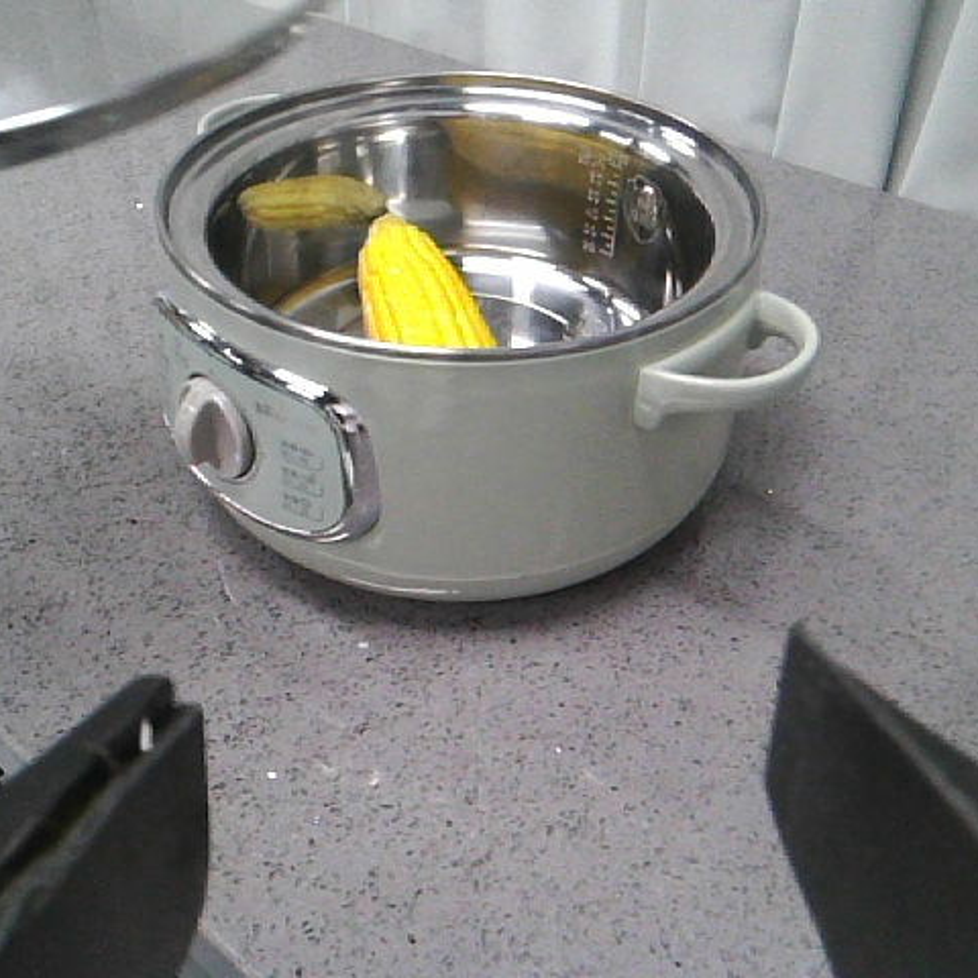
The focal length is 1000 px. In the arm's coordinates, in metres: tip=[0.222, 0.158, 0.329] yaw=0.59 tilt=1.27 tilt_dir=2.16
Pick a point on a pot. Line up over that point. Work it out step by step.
Pot: pixel (471, 469)
Spot straight below the gripper: below the picture
Error right in the picture ≈ -0.002 m
Error up in the picture ≈ 0.196 m
Picture right, in the arm's axes = (cos(yaw), sin(yaw)) = (cos(0.59), sin(0.59)) = (0.831, 0.556)
Picture up, in the arm's axes = (-sin(yaw), cos(yaw)) = (-0.556, 0.831)
Move = error right × picture right + error up × picture up = -0.002 × (0.831, 0.556) + 0.196 × (-0.556, 0.831) = (-0.111, 0.162) m
New position = tip + move = (0.222, 0.158) + (-0.111, 0.162) = (0.111, 0.320) m
Length of the move = √((-0.111)² + 0.162²) = 0.196 m
Lined up to begin with (within 0.02 m)? 0.196 ≥ 0.02, so no
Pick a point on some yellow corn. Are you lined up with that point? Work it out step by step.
Yellow corn: pixel (420, 286)
Spot straight below the gripper: below the picture
Error right in the picture ≈ -0.022 m
Error up in the picture ≈ 0.310 m
Picture right, in the arm's axes = (cos(yaw), sin(yaw)) = (cos(0.59), sin(0.59)) = (0.831, 0.556)
Picture up, in the arm's axes = (-sin(yaw), cos(yaw)) = (-0.556, 0.831)
Move = error right × picture right + error up × picture up = -0.022 × (0.831, 0.556) + 0.310 × (-0.556, 0.831) = (-0.191, 0.245) m
New position = tip + move = (0.222, 0.158) + (-0.191, 0.245) = (0.031, 0.403) m
Length of the move = √((-0.191)² + 0.245²) = 0.311 m
Lined up (within 0.02 m)? 0.311 ≥ 0.02, so no
